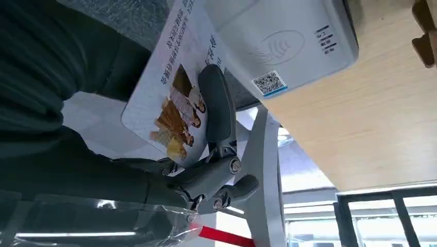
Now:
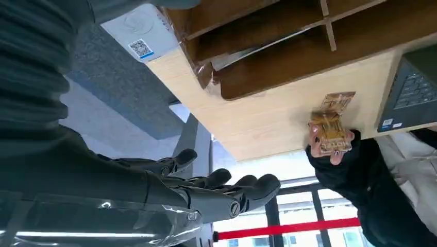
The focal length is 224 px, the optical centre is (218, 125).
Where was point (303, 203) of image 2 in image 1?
[381, 210]
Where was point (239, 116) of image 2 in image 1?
[365, 147]
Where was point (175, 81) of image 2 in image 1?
[292, 113]
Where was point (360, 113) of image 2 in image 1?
out of view
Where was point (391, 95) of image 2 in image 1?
out of view
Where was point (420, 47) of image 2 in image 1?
out of view
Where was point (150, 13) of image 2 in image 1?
[305, 29]
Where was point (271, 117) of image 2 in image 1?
[415, 146]
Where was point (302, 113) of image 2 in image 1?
out of view
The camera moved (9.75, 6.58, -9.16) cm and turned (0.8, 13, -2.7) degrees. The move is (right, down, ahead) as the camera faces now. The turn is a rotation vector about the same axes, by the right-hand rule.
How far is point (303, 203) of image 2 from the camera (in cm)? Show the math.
Match in image 1: (381, 210)
Lens distortion: small
With the camera's turn undone = (381, 210) rotated by (-0.8, -13, 2.7) degrees = (310, 209)
Disparity in x = 310 - 303 = 7 px, too small to triangulate
Depth ≈ 347.9 cm
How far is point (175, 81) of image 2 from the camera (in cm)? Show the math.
Match in image 1: (292, 113)
Lens distortion: small
With the camera's turn undone = (292, 113) rotated by (-0.8, -13, 2.7) degrees = (239, 119)
Disparity in x = 239 - 175 = 64 px
Pixels from centre = 239 - 218 = 21 px
Depth = (focal length × move right - pixels from centre × move ahead) / disparity = (224 × 9.75 - 21 × (-9.16)) / 64 = (2184 - (-192.36)) / 64 = 2376.36 / 64 = 37.1 cm
